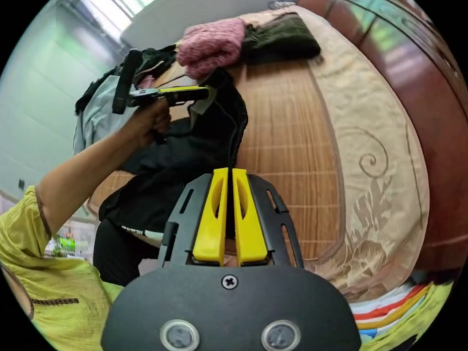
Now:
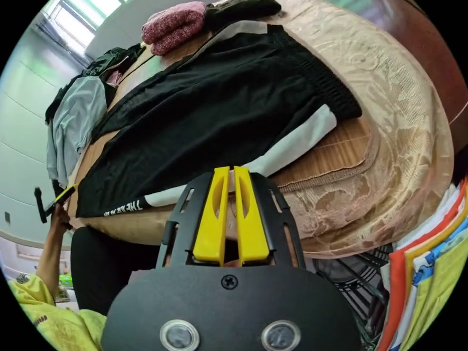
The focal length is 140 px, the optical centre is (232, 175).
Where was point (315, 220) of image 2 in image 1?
hidden
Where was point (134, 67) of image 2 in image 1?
[168, 78]
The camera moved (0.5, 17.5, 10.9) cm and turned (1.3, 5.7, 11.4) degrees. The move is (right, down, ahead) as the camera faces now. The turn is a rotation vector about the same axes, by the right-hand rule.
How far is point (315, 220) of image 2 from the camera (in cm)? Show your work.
Same point in image 1: hidden, so can't triangulate
Depth by eye ≈ 18.6 cm
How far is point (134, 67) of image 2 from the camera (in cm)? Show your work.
Same point in image 1: (168, 78)
Lens distortion: too large to triangulate
Depth by eye ≈ 65.6 cm
